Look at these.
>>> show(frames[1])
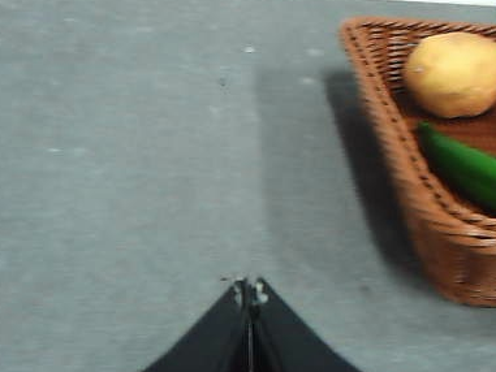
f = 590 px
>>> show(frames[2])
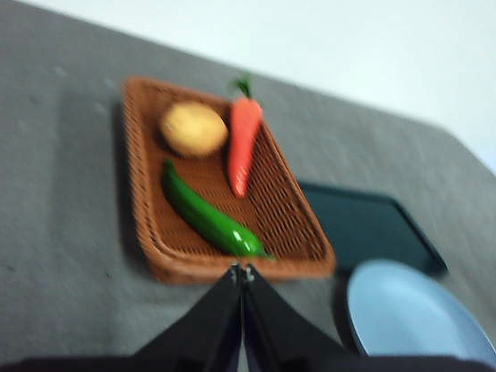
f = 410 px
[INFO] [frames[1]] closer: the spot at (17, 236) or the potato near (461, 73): the spot at (17, 236)
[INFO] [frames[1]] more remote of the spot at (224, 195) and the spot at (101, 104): the spot at (101, 104)
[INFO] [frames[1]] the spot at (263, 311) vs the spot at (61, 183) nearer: the spot at (263, 311)
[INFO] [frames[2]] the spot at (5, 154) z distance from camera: 390 mm
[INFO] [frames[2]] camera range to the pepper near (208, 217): 393 mm
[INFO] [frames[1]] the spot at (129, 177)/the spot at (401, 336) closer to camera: the spot at (401, 336)
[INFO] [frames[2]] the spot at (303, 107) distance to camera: 826 mm
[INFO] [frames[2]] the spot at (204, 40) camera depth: 771 mm
